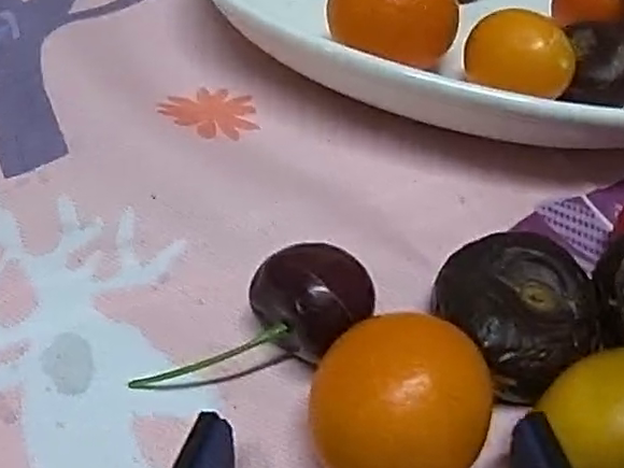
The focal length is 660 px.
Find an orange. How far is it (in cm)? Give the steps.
Location: (399, 409)
Edges: (313, 377), (484, 441)
Apparent size = √((484 − 313)² + (441 − 377)²) = 183 px
True size ≈ 3.5 cm
Distance from the camera = focal length × true size / apparent size = 660 × 3.5 / 183 = 12.6 cm
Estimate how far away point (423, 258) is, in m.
0.18
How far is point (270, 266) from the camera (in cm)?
14.9
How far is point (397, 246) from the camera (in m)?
0.18
